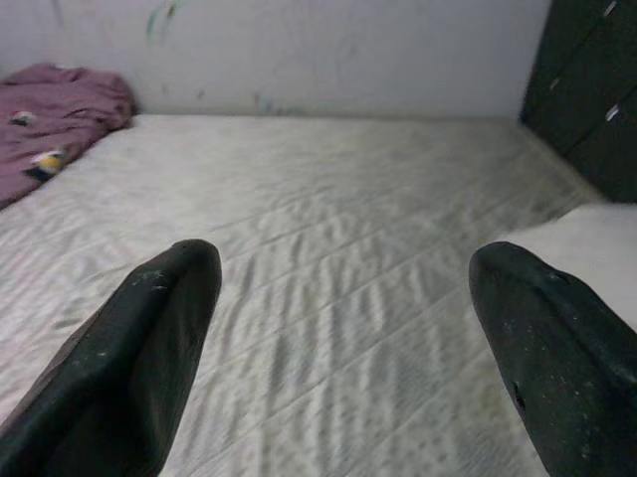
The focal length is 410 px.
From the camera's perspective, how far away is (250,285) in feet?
2.074

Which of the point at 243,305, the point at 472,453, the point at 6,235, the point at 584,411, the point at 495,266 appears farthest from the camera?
the point at 6,235

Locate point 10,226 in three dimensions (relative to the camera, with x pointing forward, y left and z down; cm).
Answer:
(78.4, 60.6, -2.4)

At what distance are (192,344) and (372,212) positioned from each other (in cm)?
74.4

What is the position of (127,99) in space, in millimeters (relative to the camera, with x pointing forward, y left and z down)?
(1273, 612, -439)

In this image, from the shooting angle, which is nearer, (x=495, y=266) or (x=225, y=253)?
(x=495, y=266)

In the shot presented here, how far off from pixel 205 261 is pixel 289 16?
1.247m

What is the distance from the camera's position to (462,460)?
0.415 meters

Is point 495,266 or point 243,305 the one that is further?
point 243,305

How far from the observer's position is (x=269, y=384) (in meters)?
0.487

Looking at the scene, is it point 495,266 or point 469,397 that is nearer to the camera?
point 495,266

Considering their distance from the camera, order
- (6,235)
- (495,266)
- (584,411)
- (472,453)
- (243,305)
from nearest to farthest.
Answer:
(584,411) < (495,266) < (472,453) < (243,305) < (6,235)

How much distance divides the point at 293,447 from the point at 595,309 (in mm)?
423

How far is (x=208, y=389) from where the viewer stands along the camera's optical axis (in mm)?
481

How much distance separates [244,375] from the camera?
498 millimetres

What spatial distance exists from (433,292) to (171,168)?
0.695m

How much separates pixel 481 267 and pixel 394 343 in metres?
0.470

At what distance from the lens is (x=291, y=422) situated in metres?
0.447

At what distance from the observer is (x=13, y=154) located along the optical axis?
38.79 inches

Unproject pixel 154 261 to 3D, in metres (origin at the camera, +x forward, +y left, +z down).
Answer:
(0.081, 0.034, 0.005)

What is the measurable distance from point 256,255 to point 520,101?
99.8 cm

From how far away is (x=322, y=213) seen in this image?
809 mm

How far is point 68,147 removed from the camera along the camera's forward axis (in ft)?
3.359
